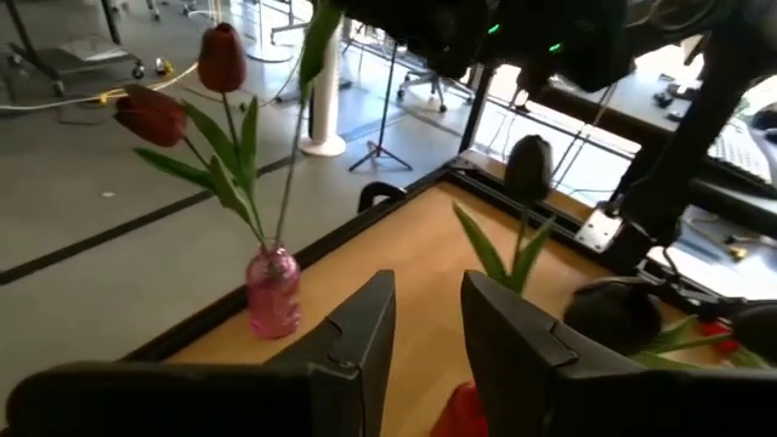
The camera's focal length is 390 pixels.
Prompt: what in-plane offset gets the end effector aligned with the pink vase located at <273, 291> in the wrist cam view
Measure in cm. A rough figure will do. Positive means left and down.
Response: +14, +17

Prompt: Compute the distance along the gripper's forward axis from the finger tips to the pink vase located at <273, 291>. Measure in cm. A rough figure will do.
Response: 29

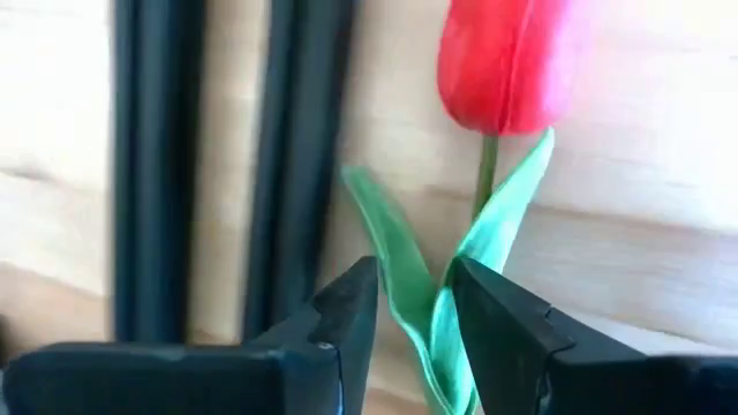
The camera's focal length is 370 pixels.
Prompt: what in-plane offset gets the end effector aligned with the red tulip located at <501, 63> in the wrist cam view
Measure in cm. A rough figure will do. Count left and down as positive.
Response: -2, -6

